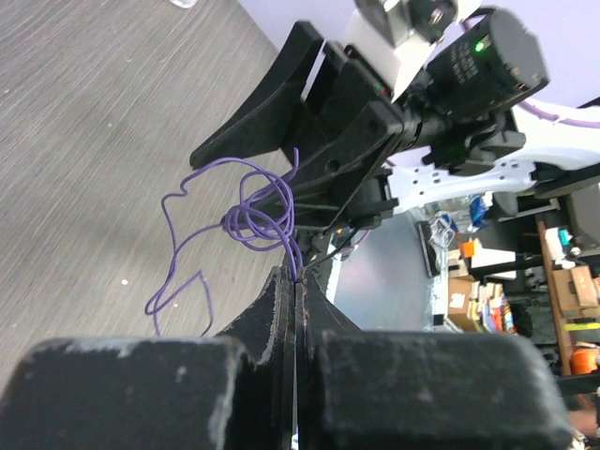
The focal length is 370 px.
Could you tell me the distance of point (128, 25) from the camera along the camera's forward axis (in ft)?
1.475

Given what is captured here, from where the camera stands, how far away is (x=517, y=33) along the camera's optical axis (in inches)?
9.11

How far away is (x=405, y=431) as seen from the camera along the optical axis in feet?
0.097

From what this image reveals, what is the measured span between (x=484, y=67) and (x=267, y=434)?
9.57 inches

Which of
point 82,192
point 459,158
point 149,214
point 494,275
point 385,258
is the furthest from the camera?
point 494,275

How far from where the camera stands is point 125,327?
0.363 m

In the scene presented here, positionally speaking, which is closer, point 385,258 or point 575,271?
point 385,258

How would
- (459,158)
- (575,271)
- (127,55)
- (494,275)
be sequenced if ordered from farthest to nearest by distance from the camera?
(494,275) → (575,271) → (127,55) → (459,158)

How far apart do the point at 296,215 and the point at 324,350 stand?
0.226m

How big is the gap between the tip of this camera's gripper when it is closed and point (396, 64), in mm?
141

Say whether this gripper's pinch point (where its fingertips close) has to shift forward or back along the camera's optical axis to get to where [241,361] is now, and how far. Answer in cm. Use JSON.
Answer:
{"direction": "back", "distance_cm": 11.1}

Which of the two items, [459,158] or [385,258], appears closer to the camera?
[459,158]

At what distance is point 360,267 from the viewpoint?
71.0cm

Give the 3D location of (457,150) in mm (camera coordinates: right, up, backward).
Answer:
(129, 63, -304)

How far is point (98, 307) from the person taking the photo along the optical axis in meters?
0.349

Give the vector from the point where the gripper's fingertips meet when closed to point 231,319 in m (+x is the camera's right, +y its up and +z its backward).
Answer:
(-0.084, -0.097, -0.311)

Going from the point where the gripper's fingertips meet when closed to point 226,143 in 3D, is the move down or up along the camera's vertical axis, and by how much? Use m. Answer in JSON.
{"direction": "up", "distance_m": 0.076}

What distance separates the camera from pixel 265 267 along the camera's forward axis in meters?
0.528

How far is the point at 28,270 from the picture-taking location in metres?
0.314

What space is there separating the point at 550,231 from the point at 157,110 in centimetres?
301.1

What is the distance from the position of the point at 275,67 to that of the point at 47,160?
24.8 cm

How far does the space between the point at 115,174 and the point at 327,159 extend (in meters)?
0.275

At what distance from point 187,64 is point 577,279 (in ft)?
8.984

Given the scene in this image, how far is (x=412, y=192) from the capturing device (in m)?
0.522

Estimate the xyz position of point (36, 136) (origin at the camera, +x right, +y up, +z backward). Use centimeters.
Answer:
(-25.0, 8.5, -34.3)

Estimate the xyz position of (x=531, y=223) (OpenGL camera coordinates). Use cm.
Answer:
(247.2, 3.7, -391.8)

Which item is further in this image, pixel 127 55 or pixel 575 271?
pixel 575 271
